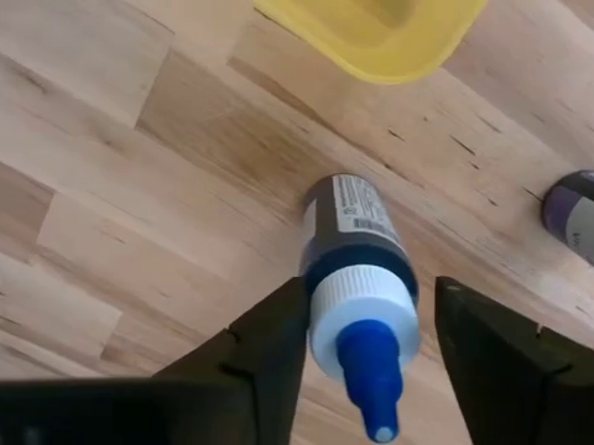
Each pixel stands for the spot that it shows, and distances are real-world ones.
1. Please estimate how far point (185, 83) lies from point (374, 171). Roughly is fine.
9 cm
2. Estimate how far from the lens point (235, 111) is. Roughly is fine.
18 cm
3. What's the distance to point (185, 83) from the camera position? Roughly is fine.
18 cm
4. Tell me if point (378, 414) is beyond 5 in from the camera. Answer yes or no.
no
